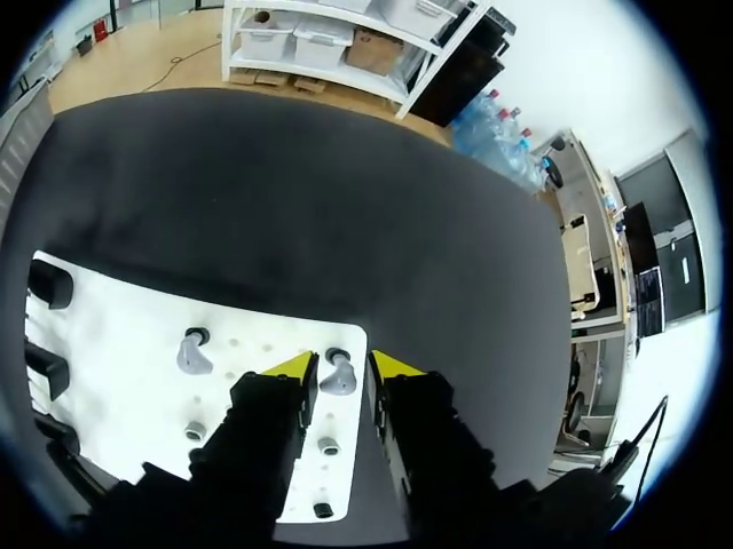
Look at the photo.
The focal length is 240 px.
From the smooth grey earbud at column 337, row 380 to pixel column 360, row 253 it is 3.6in.
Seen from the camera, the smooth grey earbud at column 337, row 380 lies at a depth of 3.7in.
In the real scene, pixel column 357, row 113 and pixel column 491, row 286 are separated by 8.2in, point to point.
